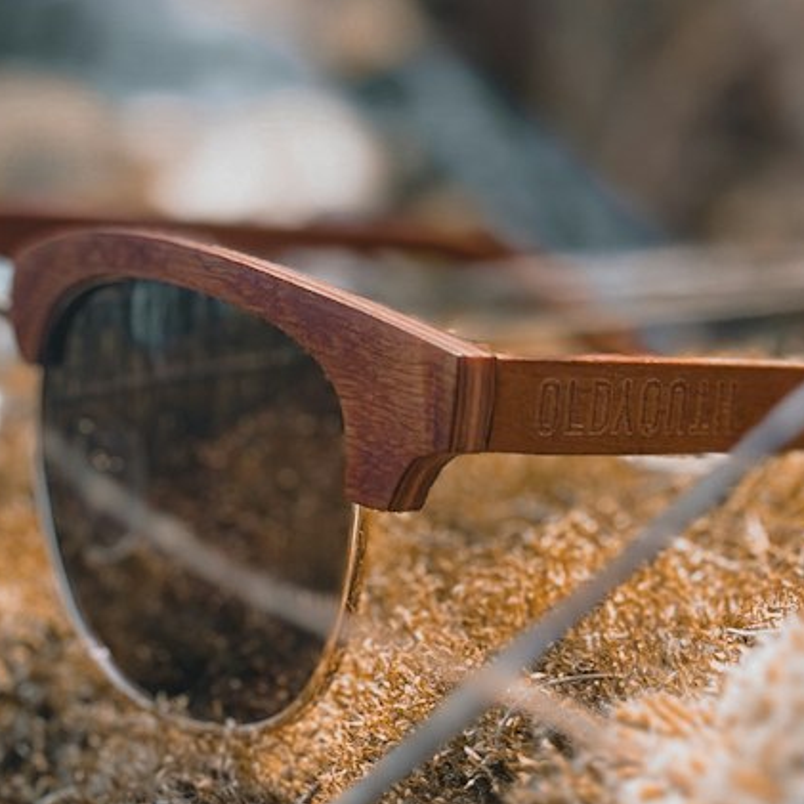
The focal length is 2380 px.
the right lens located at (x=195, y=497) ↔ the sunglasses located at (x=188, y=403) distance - 1 centimeter
